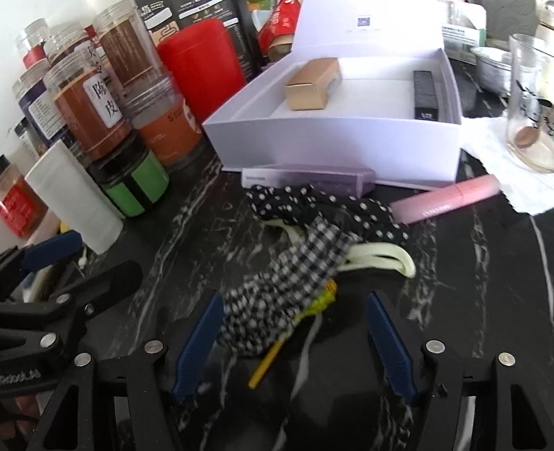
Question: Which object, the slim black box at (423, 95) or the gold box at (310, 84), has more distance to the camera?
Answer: The gold box, I'd say.

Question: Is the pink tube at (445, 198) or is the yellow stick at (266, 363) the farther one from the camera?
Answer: The pink tube sits farther back.

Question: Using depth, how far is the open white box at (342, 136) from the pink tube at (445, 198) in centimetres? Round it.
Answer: Roughly 9 cm in a straight line.

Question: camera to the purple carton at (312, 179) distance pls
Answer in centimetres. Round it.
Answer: Around 17 cm.

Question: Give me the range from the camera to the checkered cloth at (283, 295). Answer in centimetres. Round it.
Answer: Roughly 12 cm from the viewpoint.

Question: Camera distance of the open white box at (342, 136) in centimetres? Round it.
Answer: I'd say 18 cm.

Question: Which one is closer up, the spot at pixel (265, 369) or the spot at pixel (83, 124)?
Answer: The spot at pixel (265, 369), by the look of it.

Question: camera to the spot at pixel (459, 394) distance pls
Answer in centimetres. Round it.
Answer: Maybe 5 cm.

